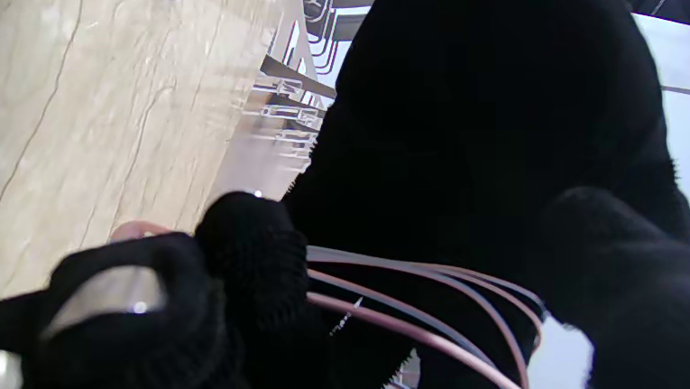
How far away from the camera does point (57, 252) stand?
11.15 inches

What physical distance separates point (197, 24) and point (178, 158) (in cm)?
12.6

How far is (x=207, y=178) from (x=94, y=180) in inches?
11.48

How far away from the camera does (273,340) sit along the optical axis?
0.07 m

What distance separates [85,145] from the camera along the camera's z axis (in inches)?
11.57

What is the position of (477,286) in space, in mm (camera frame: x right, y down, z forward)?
(38, 27, 146)

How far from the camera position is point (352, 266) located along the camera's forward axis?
0.468ft

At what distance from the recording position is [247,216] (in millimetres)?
79

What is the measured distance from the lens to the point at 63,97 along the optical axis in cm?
26.0

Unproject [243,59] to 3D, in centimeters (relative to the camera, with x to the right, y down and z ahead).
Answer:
(-14.1, -18.5, 67.9)

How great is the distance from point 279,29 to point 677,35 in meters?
0.94

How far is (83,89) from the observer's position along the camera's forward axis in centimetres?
28.0

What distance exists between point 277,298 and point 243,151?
27.98 inches

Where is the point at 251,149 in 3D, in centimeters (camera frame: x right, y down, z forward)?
(-14.9, -7.0, 77.0)

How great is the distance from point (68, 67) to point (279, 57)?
2.443 ft

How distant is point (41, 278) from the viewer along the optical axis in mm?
270

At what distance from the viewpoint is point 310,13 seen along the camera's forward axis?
1104 mm
